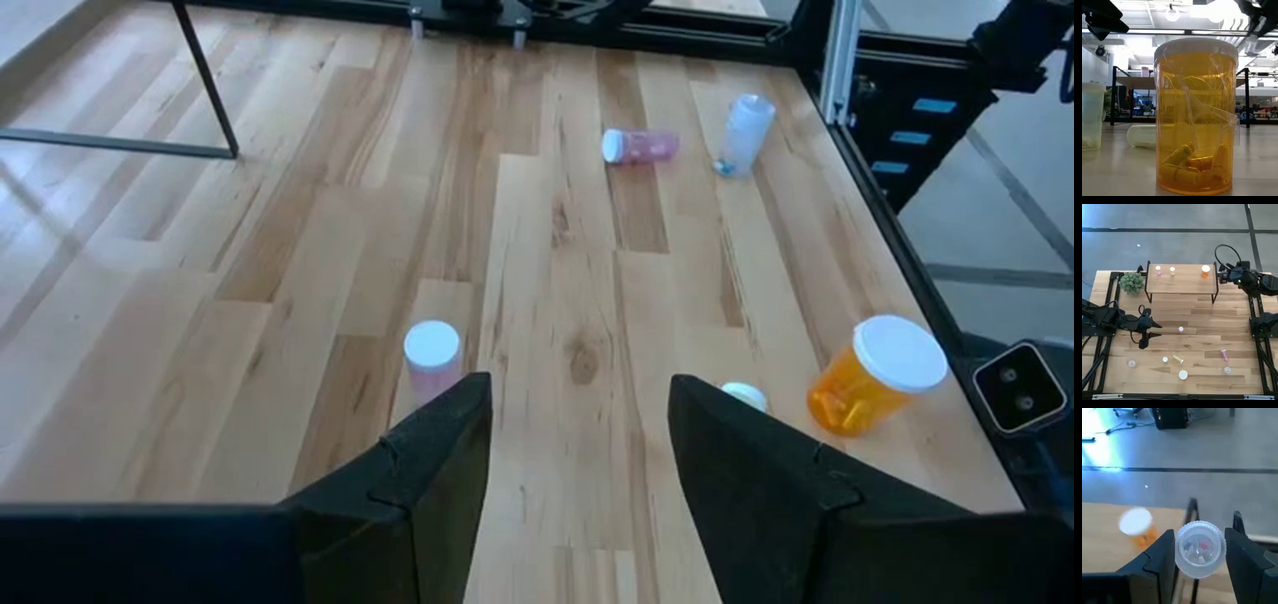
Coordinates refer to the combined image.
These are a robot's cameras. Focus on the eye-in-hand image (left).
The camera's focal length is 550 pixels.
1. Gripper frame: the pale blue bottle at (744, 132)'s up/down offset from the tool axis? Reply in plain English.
Measured in the wrist cam image, the pale blue bottle at (744, 132)'s vertical distance from the end effector's aim line is 3.9 cm up.
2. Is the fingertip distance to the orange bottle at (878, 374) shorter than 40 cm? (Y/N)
Y
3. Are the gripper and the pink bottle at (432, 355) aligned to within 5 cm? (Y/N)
N
